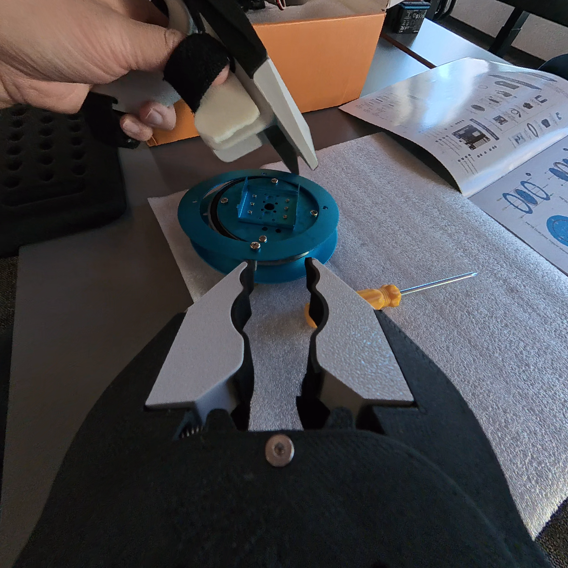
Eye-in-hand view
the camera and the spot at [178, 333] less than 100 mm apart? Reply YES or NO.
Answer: YES
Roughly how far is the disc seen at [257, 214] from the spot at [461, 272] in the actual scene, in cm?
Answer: about 17.3 cm
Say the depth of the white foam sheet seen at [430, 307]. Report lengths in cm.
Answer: about 18.1 cm
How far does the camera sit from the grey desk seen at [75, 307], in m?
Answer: about 0.167 m
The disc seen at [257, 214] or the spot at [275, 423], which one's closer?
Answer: the spot at [275, 423]
